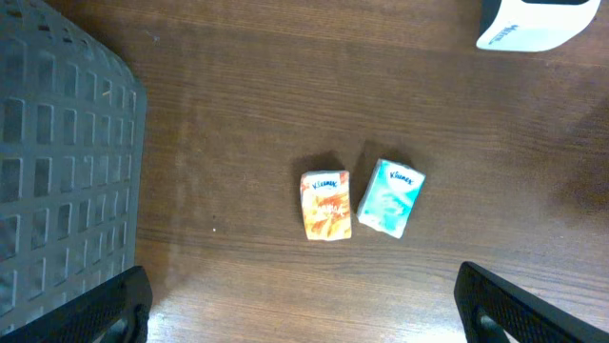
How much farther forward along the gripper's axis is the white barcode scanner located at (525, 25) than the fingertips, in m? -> 0.265
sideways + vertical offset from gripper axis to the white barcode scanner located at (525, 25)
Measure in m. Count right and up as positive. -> (0.218, 0.070)
